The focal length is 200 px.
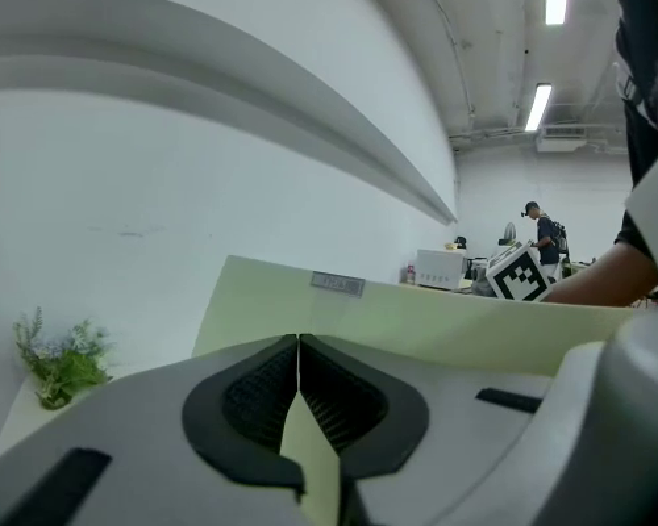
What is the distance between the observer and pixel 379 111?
27.34 inches

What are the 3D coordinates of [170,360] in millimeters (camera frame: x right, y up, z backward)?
(-354, -244, -358)

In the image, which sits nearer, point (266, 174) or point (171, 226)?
point (171, 226)

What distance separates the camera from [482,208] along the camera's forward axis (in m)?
3.887

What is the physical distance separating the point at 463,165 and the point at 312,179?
507.2 centimetres

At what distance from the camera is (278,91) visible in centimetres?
44.1

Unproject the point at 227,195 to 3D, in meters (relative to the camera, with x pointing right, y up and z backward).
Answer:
(-0.247, 0.163, -0.423)

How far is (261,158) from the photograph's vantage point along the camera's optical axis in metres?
0.480

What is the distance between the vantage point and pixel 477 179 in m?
3.859

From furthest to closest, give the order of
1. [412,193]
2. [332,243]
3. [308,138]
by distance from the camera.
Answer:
[412,193], [332,243], [308,138]

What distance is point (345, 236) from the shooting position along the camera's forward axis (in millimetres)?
845

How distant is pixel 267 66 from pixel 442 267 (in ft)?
4.510

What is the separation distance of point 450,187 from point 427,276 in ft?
7.902

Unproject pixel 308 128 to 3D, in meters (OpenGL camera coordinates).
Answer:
(-0.061, 0.478, -0.604)

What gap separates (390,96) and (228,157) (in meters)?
0.919

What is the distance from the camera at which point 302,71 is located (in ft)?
1.208

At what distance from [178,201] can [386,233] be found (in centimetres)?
108.3

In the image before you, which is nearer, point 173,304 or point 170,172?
point 170,172

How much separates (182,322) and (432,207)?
2637 mm

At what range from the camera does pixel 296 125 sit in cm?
56.1

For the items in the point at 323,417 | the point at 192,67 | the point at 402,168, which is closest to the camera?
the point at 323,417

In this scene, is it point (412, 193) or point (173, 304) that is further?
point (412, 193)

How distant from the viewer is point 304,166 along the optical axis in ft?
2.013
